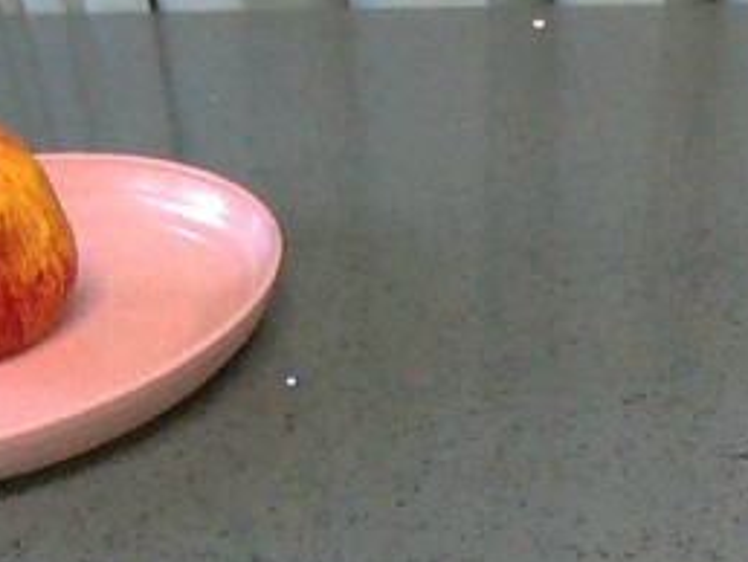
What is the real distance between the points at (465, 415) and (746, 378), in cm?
9.0
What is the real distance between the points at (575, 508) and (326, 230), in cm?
19.6
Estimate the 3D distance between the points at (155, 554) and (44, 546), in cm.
3.0
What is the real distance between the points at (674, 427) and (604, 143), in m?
0.23
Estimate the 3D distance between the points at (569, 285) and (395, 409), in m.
0.10
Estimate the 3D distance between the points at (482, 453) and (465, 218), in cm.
16.1
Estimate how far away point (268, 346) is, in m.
0.36
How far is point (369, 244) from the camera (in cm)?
43.4
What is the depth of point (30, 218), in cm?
33.2
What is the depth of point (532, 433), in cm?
33.0
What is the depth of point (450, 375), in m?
0.36
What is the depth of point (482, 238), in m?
0.44
